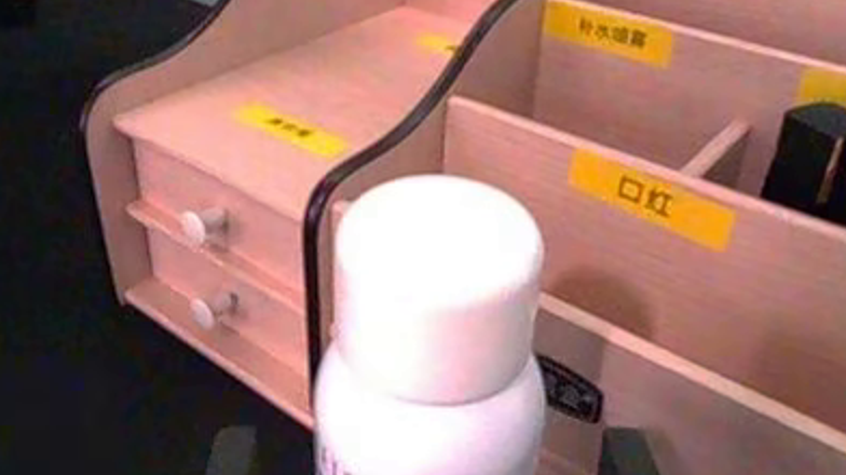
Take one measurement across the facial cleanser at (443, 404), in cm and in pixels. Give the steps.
Physical size ≈ 4.1 cm
Opposite edges: (316, 408), (544, 402)
Apparent size = √((544 - 316)² + (408 - 402)²) = 228 px
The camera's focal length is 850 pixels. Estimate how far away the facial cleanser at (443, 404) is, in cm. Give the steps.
Distance from the camera = focal length · physical size / apparent size = 850 · 4.1 / 228 = 15.3 cm
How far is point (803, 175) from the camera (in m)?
0.23
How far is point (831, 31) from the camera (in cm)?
30.0
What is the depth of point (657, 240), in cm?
24.9
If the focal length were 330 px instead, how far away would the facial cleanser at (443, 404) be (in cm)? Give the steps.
Distance from the camera = focal length · physical size / apparent size = 330 · 4.1 / 228 = 5.9 cm
